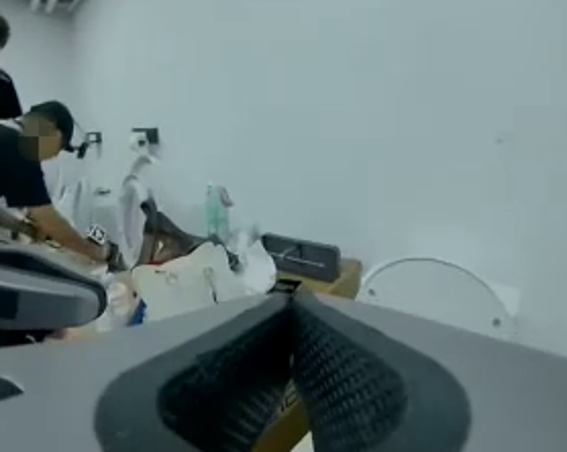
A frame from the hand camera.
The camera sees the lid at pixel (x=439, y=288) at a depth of 61.1cm.
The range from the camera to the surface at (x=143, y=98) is 172.0cm.
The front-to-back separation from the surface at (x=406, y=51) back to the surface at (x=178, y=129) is 82.9cm.
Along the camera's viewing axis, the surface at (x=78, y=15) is 246.1cm out.
